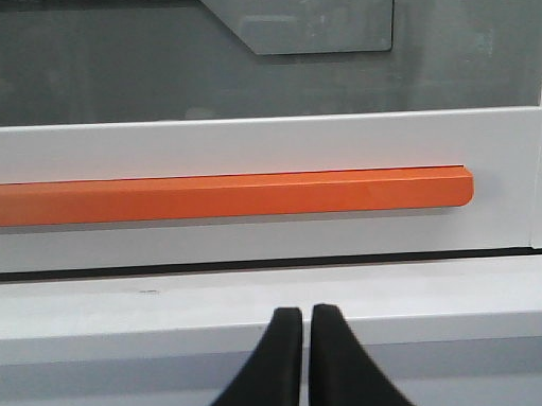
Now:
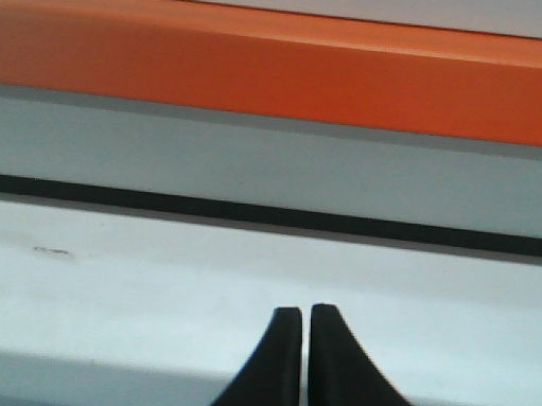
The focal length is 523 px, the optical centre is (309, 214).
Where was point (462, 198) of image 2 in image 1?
[314, 241]
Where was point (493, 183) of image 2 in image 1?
[325, 231]
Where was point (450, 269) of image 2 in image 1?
[314, 274]
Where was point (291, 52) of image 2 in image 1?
[224, 188]
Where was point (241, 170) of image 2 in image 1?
[208, 244]
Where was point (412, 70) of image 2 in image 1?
[274, 188]
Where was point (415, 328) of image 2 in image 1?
[297, 298]
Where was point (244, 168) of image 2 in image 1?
[209, 243]
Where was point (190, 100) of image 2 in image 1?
[184, 213]
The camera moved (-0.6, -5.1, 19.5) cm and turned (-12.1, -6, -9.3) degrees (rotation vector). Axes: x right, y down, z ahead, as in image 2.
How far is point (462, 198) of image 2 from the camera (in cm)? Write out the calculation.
In image 1: (314, 241)
Lens distortion: small
Without the rotation = (314, 241) rotated by (12.1, 6, 9.3) degrees = (374, 135)
Disparity in x = 374 - 462 = -88 px
Pixels from centre = 374 - 309 = 65 px
Depth = (focal length · move right - pixels from centre · move ahead) / disparity = (523 · (-0.6) - 65 · 19.5) / (-88) = (-313.8 - 1267.5) / (-88) = -1581.3 / (-88) = 18.0 cm
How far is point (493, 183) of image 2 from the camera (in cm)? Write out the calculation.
In image 1: (325, 231)
Lens distortion: small
Without the rotation = (325, 231) rotated by (12.1, 6, 9.3) degrees = (387, 127)
Disparity in x = 387 - 493 = -106 px
Pixels from centre = 387 - 309 = 78 px
Depth = (focal length · move right - pixels from centre · move ahead) / disparity = (523 · (-0.6) - 78 · 19.5) / (-106) = (-313.8 - 1521) / (-106) = -1834.8 / (-106) = 17.3 cm
